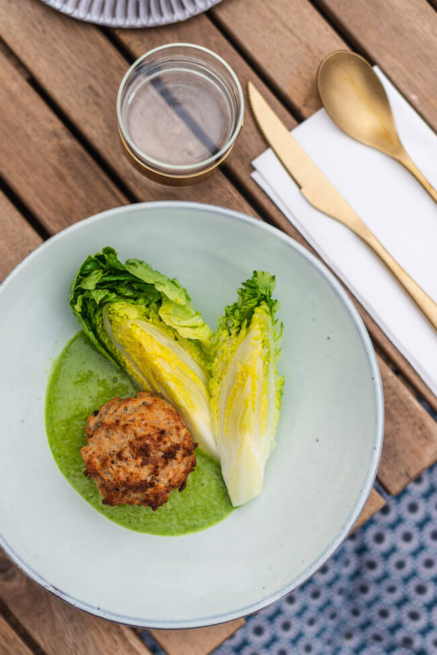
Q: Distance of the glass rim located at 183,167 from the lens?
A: The camera is 48.0 cm from the glass rim located at 183,167.
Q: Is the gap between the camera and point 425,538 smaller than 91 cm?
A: Yes
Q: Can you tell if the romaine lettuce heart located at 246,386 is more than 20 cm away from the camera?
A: Yes
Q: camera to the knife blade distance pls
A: Maybe 50.3 cm.
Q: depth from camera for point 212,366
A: That's 49.1 cm.
